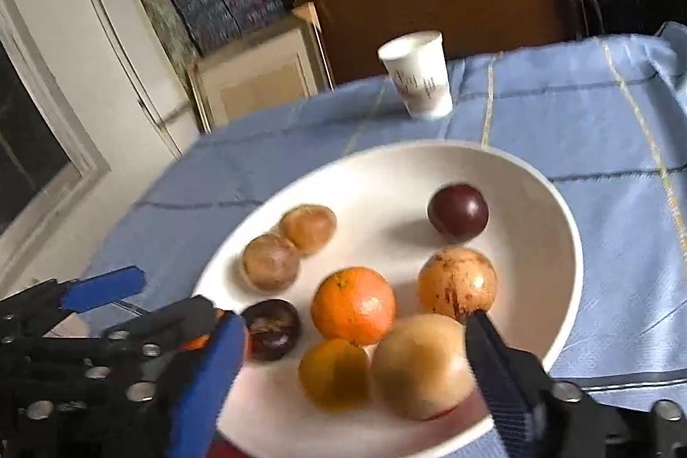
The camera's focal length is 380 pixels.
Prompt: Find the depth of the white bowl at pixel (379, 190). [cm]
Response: 31.7 cm

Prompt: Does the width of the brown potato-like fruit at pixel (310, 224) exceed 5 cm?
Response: no

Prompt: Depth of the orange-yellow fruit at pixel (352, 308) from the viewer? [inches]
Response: 7.6 in

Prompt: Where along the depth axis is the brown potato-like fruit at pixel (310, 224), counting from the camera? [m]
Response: 0.278 m

